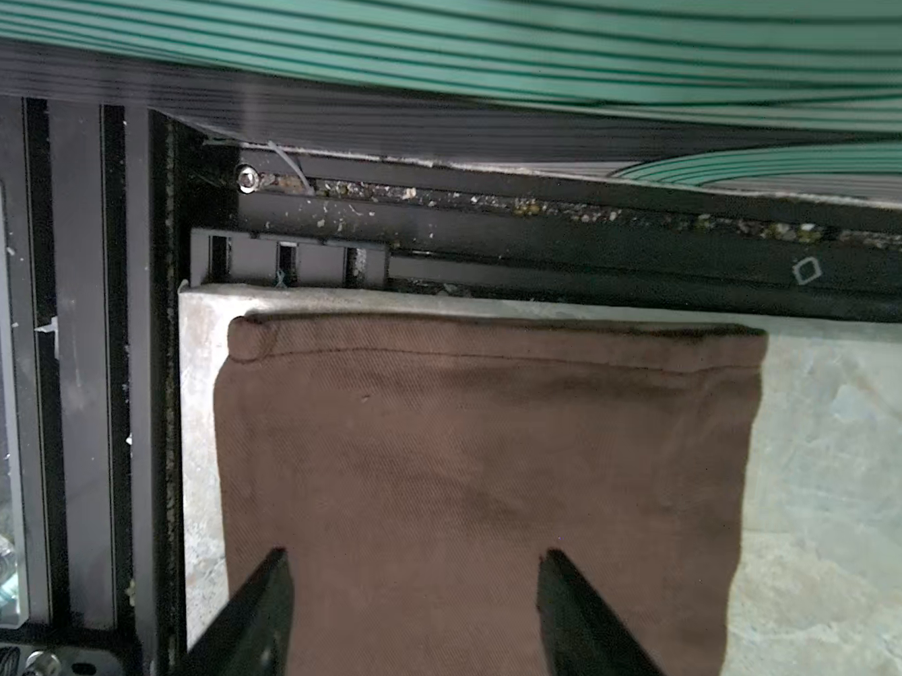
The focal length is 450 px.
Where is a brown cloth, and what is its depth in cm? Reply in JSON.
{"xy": [430, 448], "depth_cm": 19.4}
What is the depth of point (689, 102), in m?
0.11
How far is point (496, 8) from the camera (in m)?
0.08
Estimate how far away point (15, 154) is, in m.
0.17
